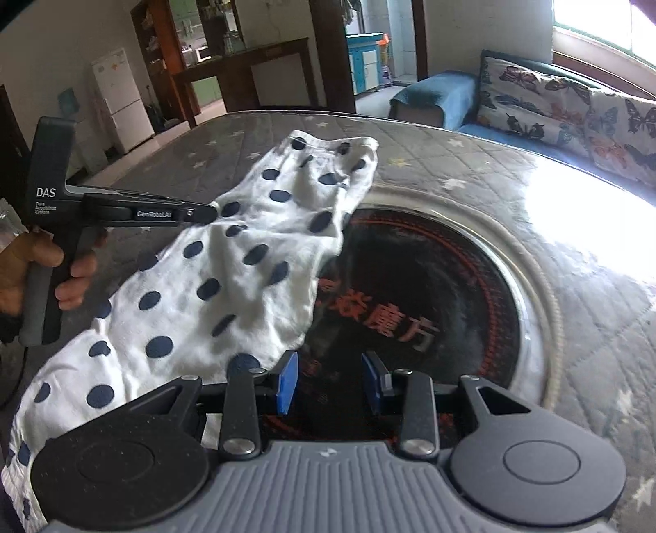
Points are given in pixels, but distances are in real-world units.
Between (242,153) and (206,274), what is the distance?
1.090 ft

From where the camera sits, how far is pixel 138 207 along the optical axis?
0.640ft

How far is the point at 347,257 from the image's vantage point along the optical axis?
0.920 feet

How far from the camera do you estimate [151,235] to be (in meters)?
0.366

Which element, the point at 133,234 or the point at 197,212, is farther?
the point at 133,234

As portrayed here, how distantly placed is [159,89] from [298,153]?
199.46 inches

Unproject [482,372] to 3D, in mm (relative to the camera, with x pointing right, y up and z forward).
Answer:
(107, -61, 189)

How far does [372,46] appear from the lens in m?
2.823

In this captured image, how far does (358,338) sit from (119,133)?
4.639m

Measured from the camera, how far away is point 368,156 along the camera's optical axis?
1.013 ft

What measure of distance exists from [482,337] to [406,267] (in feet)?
0.303

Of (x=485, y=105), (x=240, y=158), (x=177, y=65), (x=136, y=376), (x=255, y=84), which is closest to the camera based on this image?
(x=136, y=376)

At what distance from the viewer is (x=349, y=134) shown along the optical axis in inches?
18.80

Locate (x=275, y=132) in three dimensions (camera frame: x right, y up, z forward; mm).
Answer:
(-106, 301, 539)

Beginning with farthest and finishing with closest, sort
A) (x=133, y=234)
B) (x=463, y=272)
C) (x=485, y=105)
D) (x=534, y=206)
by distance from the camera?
(x=485, y=105) → (x=133, y=234) → (x=534, y=206) → (x=463, y=272)

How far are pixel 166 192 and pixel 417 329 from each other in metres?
0.448

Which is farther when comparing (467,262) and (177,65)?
(177,65)

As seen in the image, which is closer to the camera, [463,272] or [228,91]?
[463,272]

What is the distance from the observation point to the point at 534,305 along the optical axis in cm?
21.5

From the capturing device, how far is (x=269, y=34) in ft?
7.088

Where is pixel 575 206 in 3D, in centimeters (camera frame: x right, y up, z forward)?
(31.5, 10.2, 28.9)

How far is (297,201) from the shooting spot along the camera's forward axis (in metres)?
0.288

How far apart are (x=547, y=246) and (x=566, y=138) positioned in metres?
1.462
